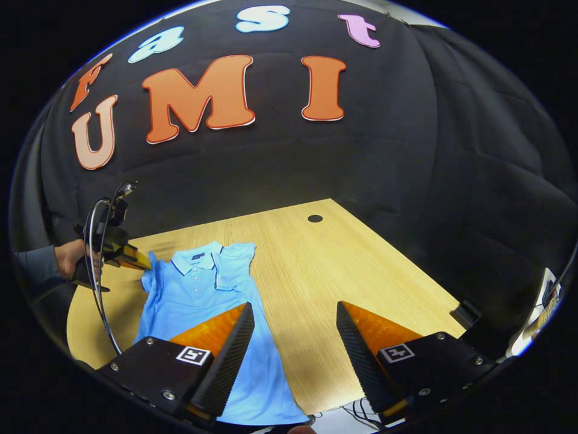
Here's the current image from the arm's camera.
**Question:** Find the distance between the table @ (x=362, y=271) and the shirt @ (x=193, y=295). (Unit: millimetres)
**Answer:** Measured point to point, the table @ (x=362, y=271) and the shirt @ (x=193, y=295) are 392 millimetres apart.

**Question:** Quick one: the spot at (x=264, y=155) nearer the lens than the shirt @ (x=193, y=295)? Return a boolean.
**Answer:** false

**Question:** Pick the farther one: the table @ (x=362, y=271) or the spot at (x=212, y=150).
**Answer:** Of the table @ (x=362, y=271) and the spot at (x=212, y=150), the camera is farther from the spot at (x=212, y=150).

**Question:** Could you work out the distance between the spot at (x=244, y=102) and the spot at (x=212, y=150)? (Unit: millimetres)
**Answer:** The distance separating the spot at (x=244, y=102) and the spot at (x=212, y=150) is roughly 198 millimetres.

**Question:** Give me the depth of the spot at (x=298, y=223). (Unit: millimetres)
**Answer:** The distance between the lens and the spot at (x=298, y=223) is 636 millimetres.

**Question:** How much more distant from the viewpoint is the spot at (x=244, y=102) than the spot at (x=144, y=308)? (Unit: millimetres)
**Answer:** The additional distance from the camera to the spot at (x=244, y=102), beyond the spot at (x=144, y=308), is 172 millimetres.

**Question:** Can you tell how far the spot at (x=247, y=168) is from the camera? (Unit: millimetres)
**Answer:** The z-distance from the camera to the spot at (x=247, y=168) is 610 millimetres.

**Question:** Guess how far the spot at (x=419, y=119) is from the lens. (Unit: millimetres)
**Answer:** The camera depth at the spot at (x=419, y=119) is 519 millimetres.

